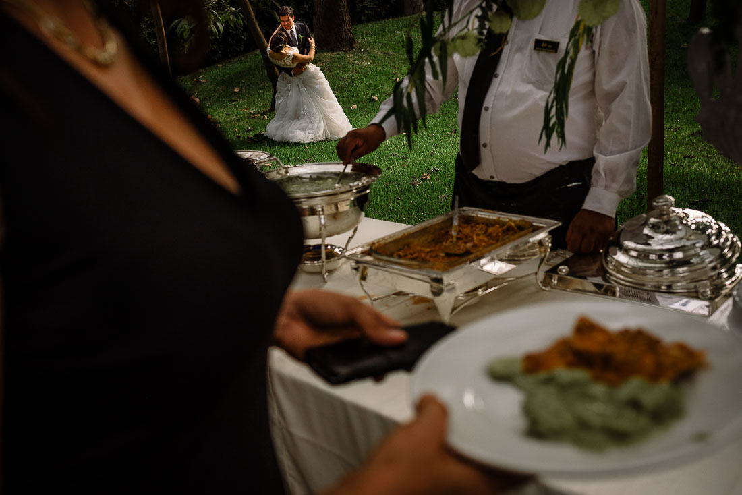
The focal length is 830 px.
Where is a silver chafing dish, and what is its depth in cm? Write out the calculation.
Location: (452, 273)
Opposite edges: (357, 276), (550, 245)
Span in the image = √((550 - 357)² + (276 - 245)²) = 195 px
Real span ≈ 56.2 cm
Distance = focal length · real span / span in the image = 830 · 56.2 / 195 = 239.2 cm
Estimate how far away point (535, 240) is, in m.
2.478
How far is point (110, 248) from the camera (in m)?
1.386
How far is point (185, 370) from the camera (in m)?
1.461
